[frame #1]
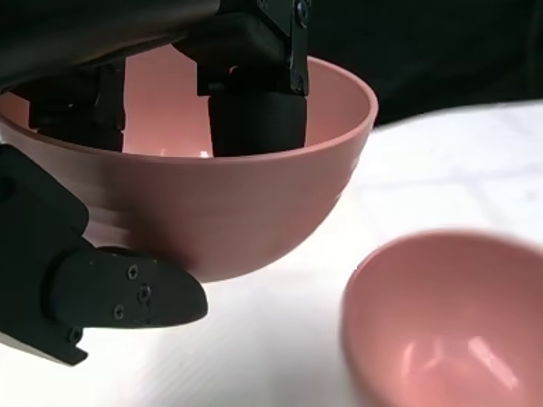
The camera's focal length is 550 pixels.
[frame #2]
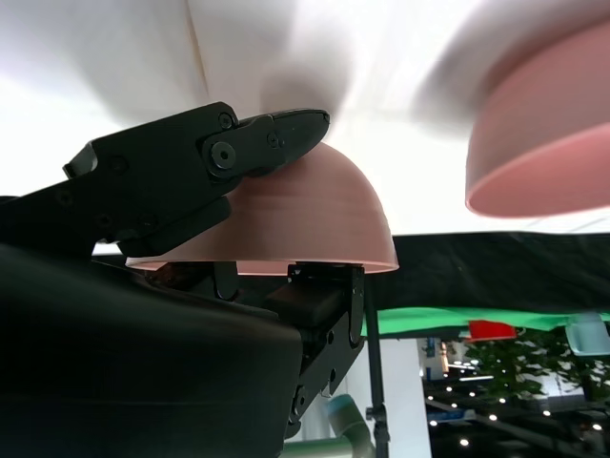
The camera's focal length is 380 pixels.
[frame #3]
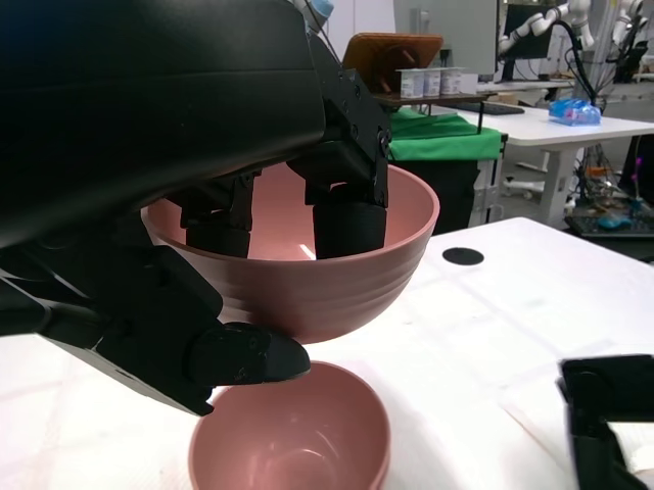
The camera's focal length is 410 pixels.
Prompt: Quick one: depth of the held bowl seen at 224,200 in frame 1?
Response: ~128 millimetres

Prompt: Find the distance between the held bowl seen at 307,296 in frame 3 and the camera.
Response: ~128 millimetres

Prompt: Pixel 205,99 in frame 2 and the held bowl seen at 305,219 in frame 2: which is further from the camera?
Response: Pixel 205,99 in frame 2

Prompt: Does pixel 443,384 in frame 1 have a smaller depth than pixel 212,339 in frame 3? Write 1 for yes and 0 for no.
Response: 0

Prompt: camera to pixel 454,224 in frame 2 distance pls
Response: ~493 millimetres

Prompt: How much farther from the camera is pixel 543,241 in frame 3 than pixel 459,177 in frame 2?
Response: 311 millimetres

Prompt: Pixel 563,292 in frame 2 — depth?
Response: ~779 millimetres

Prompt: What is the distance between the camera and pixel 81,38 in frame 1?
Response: ~68 millimetres

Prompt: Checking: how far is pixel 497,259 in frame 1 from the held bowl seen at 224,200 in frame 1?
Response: ~198 millimetres

